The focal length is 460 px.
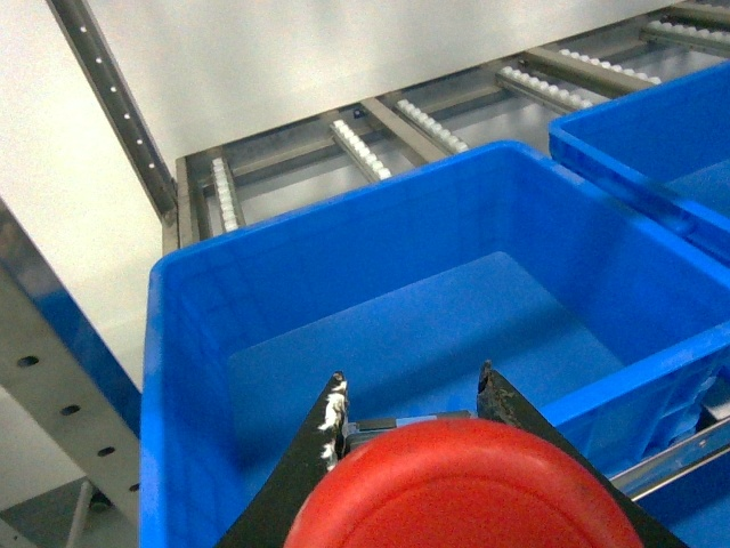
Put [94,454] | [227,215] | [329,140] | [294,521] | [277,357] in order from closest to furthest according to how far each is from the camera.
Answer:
[294,521] → [94,454] → [277,357] → [227,215] → [329,140]

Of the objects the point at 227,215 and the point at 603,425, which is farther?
the point at 227,215

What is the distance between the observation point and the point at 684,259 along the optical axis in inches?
13.73

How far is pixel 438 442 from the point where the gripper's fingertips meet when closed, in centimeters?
3.2

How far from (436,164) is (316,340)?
0.804ft

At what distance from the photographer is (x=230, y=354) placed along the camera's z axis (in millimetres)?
550

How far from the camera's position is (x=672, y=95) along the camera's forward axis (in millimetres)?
570

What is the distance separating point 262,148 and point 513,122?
0.653 m

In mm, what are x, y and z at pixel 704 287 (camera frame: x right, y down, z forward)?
(242, 0, 341)

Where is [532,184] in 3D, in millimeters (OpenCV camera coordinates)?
(169, -112, 505)

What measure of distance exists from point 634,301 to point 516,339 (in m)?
0.133

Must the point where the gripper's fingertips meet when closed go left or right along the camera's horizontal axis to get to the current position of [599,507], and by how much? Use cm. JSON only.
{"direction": "right", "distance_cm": 2.2}

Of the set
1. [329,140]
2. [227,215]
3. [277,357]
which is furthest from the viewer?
[329,140]

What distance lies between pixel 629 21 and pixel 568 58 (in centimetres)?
33.2

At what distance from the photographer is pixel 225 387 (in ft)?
1.665

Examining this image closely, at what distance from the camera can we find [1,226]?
29.0 cm

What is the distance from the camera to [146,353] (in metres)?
0.372

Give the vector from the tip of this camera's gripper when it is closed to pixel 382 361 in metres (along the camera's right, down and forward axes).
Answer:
(-0.002, 0.062, 0.422)

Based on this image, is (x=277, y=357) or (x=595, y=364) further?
(x=277, y=357)

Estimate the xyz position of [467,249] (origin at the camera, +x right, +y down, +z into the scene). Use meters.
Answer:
(0.115, -0.047, 0.591)

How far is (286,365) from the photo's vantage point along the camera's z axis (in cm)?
53.3

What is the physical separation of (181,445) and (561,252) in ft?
1.341

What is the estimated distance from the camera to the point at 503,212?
22.44 inches

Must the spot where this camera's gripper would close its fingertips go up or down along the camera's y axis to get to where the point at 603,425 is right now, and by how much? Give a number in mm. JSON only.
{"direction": "down", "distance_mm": 69}

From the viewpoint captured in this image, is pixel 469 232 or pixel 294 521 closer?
pixel 294 521

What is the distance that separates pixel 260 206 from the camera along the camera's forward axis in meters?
1.086

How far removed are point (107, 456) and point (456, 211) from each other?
0.422m
